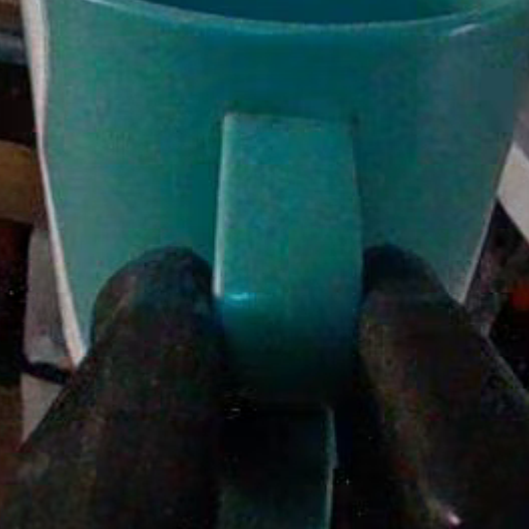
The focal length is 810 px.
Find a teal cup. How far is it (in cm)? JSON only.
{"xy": [279, 71], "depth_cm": 9.0}
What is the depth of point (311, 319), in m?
0.08
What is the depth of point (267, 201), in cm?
8.3
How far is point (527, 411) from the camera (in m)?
0.07
